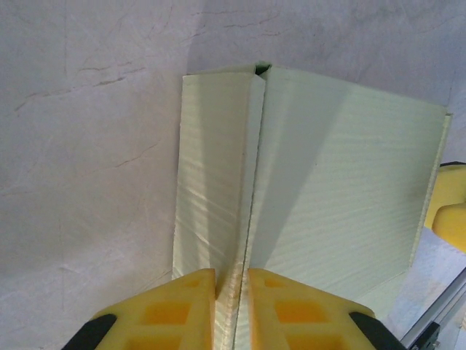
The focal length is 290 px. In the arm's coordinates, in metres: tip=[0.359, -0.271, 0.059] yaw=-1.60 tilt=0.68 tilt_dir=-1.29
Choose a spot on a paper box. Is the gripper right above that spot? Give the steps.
Paper box: pixel (335, 183)
Going straight down, the gripper lands at: (231, 284)
Offset right in the image: about 0.047 m
Offset up in the image: about 0.026 m
Image right, in the arm's axes = (cos(yaw), sin(yaw)) = (cos(-1.60), sin(-1.60)) = (-0.029, -1.000)
Image up, in the arm's axes = (-sin(yaw), cos(yaw)) = (1.000, -0.029)
Move = offset right * image right + offset up * image up = 0.047 * (-0.029, -1.000) + 0.026 * (1.000, -0.029) = (0.025, -0.048) m
Goal = tip + move = (0.359, -0.271) + (0.025, -0.048) = (0.384, -0.319) m
Distance to move = sqrt(0.025^2 + (-0.048)^2) = 0.054 m
Lined up (within 0.02 m)? 0.054 >= 0.02, so no
